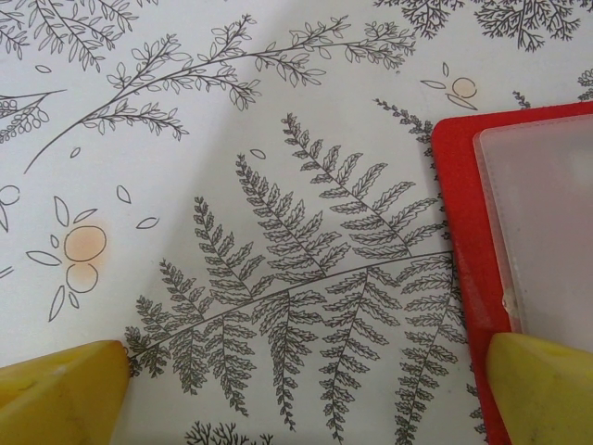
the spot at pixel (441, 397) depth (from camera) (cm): 9
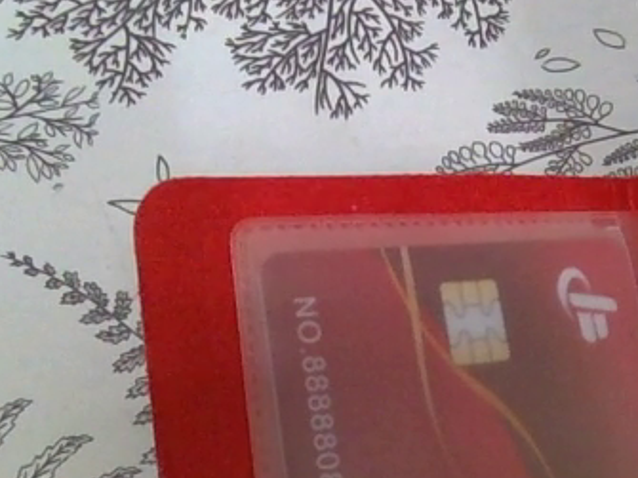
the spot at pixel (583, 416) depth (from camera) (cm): 9
